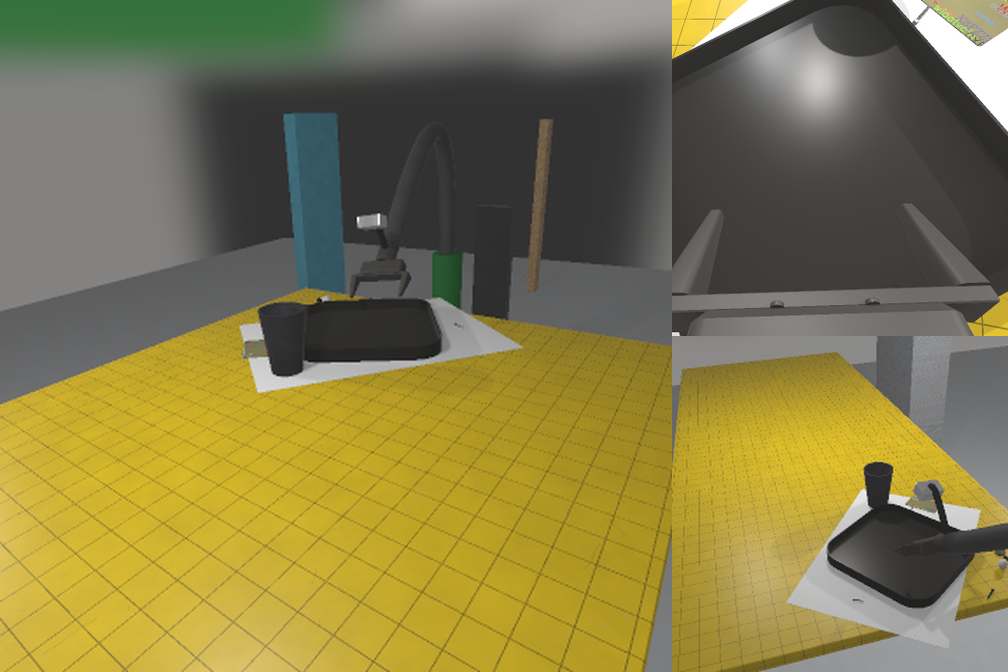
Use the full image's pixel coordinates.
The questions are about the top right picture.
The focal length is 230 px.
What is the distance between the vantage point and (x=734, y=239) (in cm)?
17.2

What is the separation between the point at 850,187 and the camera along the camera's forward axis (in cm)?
19.2

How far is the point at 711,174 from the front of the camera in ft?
0.603

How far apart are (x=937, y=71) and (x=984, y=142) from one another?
6.8 cm

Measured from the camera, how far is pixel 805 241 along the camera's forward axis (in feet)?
0.581

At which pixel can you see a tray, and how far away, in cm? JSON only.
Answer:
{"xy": [833, 156], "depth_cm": 19.8}

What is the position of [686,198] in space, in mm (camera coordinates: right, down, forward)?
(-135, 27, 176)

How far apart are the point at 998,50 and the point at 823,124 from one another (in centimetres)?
17.1

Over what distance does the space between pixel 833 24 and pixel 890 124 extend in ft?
0.398

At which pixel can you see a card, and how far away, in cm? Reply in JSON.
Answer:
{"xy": [977, 17], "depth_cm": 24.8}

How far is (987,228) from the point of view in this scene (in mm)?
192

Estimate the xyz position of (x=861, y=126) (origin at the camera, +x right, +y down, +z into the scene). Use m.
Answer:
(0.016, -0.036, 0.207)

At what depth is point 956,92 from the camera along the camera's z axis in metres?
0.206

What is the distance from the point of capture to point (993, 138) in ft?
0.653

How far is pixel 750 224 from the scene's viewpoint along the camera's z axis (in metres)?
0.176
